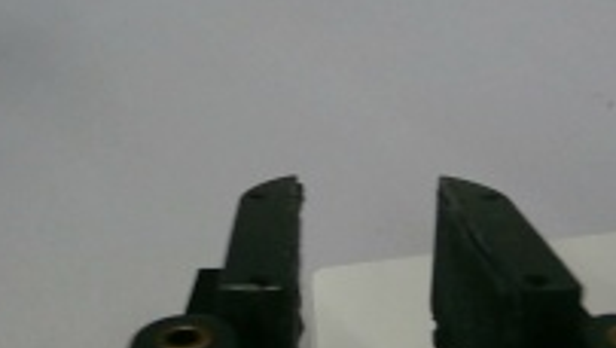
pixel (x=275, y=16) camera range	274 mm
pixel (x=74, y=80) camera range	259 mm
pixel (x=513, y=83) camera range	234 mm
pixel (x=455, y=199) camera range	94 mm
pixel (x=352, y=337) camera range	147 mm
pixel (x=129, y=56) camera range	266 mm
